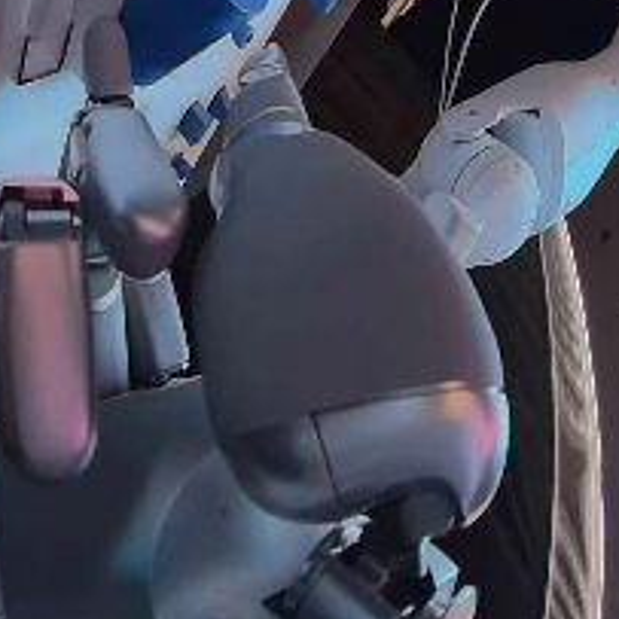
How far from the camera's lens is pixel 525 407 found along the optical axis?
201.7 cm

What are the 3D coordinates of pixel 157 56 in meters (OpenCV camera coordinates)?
(-0.046, -0.063, 0.111)

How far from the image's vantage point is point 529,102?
323 mm

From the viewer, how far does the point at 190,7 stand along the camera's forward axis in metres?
0.098

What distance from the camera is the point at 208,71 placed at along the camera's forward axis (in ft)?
0.813

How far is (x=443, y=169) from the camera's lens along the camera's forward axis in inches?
12.87

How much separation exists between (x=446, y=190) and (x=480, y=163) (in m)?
0.032

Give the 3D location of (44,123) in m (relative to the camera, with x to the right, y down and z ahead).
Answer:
(-0.112, -0.059, 0.141)

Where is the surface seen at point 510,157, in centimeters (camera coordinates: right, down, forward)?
(15.9, -8.1, 29.7)

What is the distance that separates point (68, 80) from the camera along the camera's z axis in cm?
13.5

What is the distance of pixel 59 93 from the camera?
0.440 ft

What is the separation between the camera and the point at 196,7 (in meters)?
0.098

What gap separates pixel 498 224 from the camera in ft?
1.016

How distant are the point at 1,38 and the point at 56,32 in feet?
0.060
